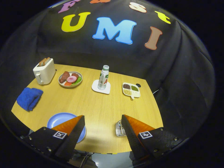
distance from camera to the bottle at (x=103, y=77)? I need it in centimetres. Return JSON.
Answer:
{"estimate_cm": 48.0}
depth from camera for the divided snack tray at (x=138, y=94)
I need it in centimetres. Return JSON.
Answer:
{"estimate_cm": 57.9}
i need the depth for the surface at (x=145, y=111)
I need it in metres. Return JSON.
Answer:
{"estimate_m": 0.469}
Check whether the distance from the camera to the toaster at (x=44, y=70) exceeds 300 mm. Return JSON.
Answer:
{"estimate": true}
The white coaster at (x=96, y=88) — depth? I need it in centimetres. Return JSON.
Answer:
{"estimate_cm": 55.7}
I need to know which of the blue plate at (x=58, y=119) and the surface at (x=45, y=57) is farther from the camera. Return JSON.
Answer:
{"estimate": "surface at (x=45, y=57)"}
